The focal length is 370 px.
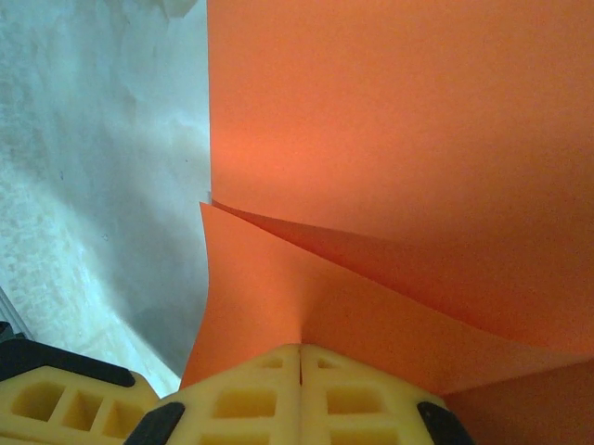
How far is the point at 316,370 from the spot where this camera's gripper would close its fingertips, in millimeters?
18

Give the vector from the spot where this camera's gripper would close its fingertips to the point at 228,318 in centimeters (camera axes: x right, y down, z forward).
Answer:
(-2.1, -0.7, 1.8)

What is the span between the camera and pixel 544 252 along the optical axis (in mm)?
54

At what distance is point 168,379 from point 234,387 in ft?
0.338

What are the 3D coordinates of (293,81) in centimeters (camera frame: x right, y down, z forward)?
(-0.1, -3.2, 7.9)

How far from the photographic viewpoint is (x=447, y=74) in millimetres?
58

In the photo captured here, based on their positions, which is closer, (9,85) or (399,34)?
(399,34)

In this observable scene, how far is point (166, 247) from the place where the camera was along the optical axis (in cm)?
13.5

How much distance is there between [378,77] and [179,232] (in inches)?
3.39

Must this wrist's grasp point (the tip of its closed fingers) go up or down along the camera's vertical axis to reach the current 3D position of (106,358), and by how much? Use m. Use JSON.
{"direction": "down", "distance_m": 0.042}

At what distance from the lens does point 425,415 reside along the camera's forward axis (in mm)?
60

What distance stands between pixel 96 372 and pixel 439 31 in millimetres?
128

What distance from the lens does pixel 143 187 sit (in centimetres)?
13.7

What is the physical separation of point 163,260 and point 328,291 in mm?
80

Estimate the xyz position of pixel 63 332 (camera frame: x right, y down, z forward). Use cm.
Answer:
(-17.7, 8.0, 27.4)

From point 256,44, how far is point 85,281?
0.183 m

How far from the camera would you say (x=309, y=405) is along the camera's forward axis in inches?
2.49

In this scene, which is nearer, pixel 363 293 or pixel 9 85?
pixel 363 293

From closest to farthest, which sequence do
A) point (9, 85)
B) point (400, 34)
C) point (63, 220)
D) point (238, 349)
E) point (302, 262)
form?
1. point (400, 34)
2. point (302, 262)
3. point (238, 349)
4. point (63, 220)
5. point (9, 85)

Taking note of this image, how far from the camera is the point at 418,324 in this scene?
0.226 ft

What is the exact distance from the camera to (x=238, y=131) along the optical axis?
0.095 meters

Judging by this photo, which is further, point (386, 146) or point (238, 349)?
point (238, 349)

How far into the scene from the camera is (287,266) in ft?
0.296

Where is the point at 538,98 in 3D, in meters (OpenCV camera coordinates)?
(0.034, -0.018, 0.051)

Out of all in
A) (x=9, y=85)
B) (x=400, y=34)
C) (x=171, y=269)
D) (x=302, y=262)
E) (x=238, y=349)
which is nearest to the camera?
(x=400, y=34)

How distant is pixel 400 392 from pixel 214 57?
90 millimetres

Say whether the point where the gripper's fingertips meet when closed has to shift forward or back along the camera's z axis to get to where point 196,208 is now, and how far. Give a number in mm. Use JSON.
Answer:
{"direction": "forward", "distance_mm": 22}
